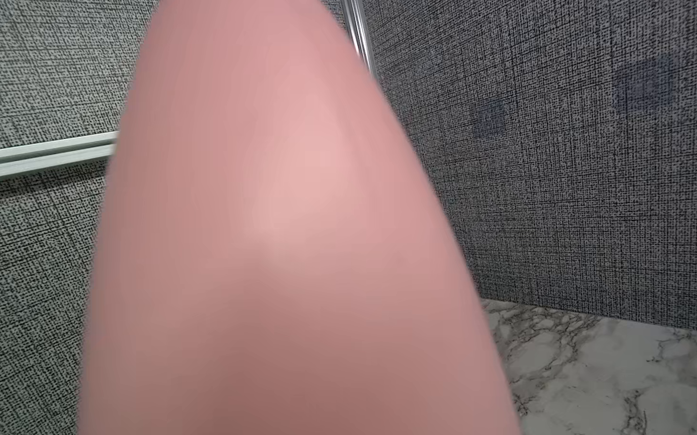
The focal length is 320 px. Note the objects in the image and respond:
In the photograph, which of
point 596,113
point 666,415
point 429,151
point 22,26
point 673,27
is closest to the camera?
point 666,415

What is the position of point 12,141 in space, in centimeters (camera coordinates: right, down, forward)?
(-41.2, -8.6, 39.0)

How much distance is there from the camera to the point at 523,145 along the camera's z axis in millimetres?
611

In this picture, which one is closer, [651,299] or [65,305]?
[65,305]

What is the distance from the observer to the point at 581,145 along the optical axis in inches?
21.68

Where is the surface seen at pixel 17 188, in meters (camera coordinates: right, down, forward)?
(-0.412, -0.033, 0.391)

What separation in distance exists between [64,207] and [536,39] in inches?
29.48

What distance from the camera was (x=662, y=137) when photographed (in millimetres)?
482

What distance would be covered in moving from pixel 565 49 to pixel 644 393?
1.561ft

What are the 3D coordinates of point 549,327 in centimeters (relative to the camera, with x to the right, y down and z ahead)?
(34.1, 17.6, 53.9)

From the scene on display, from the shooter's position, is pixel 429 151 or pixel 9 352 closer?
pixel 9 352

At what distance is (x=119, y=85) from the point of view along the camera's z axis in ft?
1.544

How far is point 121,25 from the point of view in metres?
0.475

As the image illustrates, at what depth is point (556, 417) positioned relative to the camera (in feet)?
1.266

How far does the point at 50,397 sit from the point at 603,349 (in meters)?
0.784

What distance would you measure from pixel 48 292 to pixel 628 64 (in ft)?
2.818

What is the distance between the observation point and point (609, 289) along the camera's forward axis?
0.576 meters

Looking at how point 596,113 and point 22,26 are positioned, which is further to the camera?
point 596,113

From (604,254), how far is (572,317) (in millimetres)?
121

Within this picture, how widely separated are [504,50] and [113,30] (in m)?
0.621

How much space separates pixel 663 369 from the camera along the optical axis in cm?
41.6

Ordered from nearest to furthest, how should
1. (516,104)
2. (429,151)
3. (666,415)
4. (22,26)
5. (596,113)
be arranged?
(666,415) → (22,26) → (596,113) → (516,104) → (429,151)

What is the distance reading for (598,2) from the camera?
493 millimetres
